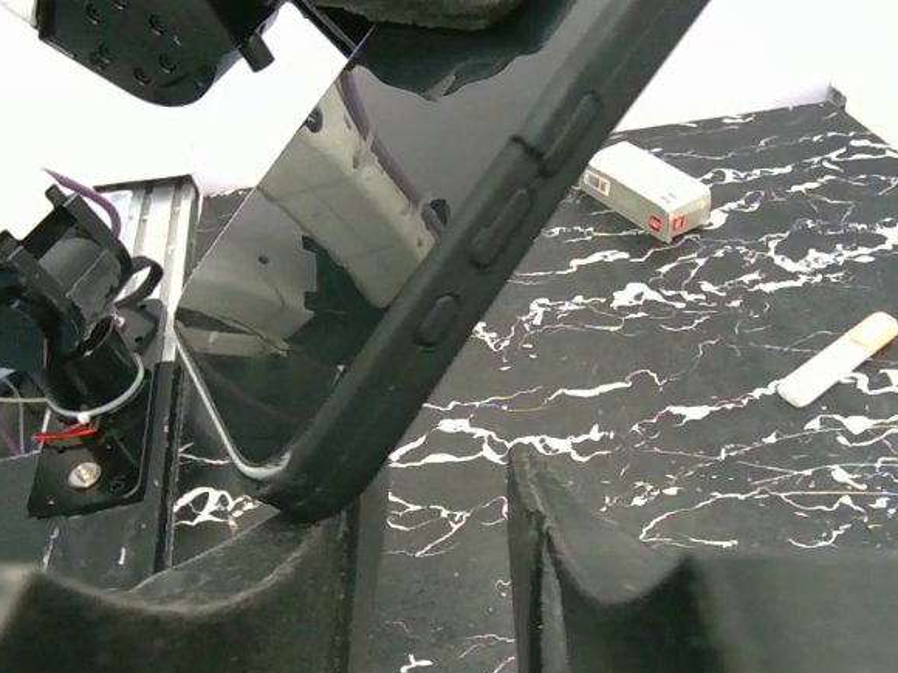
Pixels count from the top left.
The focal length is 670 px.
how much distance between gripper fingers and the marker
Report lengths in centimeters. Leave out the unit.
44.6

What's the horizontal offset of the black phone case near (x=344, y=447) from the tool tip in this view? Report lengths in centimeters.
left by 1.0

